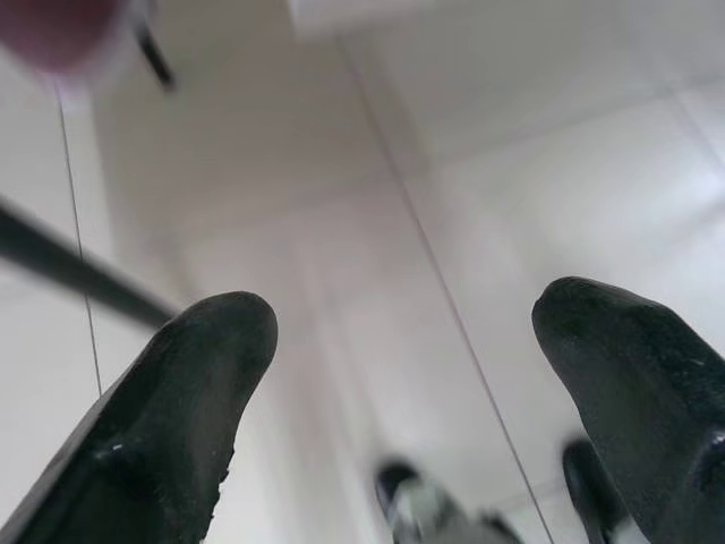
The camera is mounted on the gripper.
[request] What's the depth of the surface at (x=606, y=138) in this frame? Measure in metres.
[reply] 0.914 m
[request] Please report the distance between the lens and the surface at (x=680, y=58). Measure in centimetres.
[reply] 96.4 cm
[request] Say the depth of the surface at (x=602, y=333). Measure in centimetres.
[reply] 7.8 cm
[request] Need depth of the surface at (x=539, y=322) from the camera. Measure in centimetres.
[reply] 9.9 cm
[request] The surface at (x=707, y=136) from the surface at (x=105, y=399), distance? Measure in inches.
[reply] 44.6 in
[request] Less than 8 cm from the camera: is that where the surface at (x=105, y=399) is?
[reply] yep
